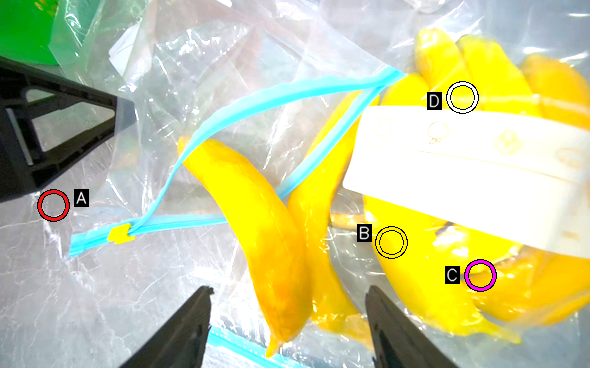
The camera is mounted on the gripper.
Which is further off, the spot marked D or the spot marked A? Out of the spot marked D and the spot marked A, the one further from the camera is the spot marked A.
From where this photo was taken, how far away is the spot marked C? As far as I can tell, the spot marked C is 114 mm from the camera.
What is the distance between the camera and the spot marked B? From the viewpoint of this photo, the spot marked B is 116 mm away.
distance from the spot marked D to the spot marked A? The segment joining the spot marked D and the spot marked A has a length of 398 mm.
